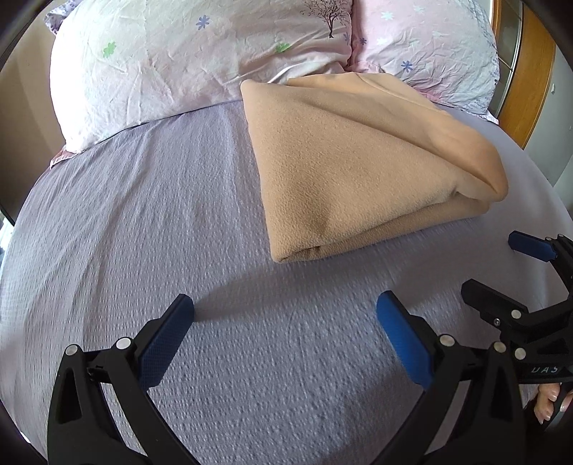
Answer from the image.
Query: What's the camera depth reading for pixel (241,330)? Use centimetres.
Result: 10.8 cm
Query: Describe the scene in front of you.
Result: You are looking at a bed with a greyish sheet and a tan piece of cloth lying on it. Pale pillows with small printed patterns rest at the far end. Black gripper parts with blue tips reach in from the lower edge, and part of a person's hand shows at the lower right.
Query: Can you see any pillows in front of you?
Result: Yes, there are pale patterned pillows at the far side of the bed.
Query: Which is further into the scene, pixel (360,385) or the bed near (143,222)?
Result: the bed near (143,222)
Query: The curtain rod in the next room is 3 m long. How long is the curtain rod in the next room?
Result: 3 m
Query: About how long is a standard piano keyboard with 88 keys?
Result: A standard 88-key piano keyboard is about 1.2 metres long.
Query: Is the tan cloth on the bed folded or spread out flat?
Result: Folded over
